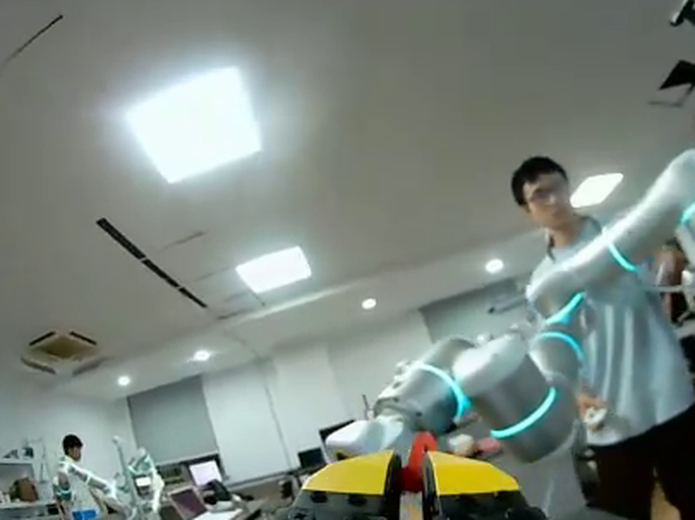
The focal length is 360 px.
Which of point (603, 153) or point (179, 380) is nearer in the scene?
point (603, 153)

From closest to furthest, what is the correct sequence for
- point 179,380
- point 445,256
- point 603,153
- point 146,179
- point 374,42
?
point 374,42 → point 146,179 → point 603,153 → point 445,256 → point 179,380

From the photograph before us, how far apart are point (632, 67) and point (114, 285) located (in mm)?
4457

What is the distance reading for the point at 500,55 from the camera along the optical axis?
1768 millimetres

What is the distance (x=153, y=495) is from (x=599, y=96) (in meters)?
4.846

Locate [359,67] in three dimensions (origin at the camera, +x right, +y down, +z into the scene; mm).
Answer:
(21, -1002, 1712)

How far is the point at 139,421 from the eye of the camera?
467.1 cm

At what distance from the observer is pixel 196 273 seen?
116.26 inches

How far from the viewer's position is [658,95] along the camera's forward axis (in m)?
2.131

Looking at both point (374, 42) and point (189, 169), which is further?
point (189, 169)

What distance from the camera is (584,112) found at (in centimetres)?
236.7

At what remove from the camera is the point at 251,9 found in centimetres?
124.3

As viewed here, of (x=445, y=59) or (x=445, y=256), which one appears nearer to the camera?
(x=445, y=59)

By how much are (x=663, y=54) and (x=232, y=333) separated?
512.4 centimetres

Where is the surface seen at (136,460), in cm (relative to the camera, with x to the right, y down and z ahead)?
(-202.8, 169.8, 253.5)

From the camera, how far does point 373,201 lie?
290.3 centimetres

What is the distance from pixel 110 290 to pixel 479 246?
13.379 feet

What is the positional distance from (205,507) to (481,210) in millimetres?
3670

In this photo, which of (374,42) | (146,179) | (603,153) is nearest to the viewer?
(374,42)

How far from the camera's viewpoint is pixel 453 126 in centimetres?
229.9

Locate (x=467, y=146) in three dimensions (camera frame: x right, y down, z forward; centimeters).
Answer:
(86.7, -87.1, 254.0)

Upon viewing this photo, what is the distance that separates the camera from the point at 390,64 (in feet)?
5.686

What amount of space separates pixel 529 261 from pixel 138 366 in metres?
5.501
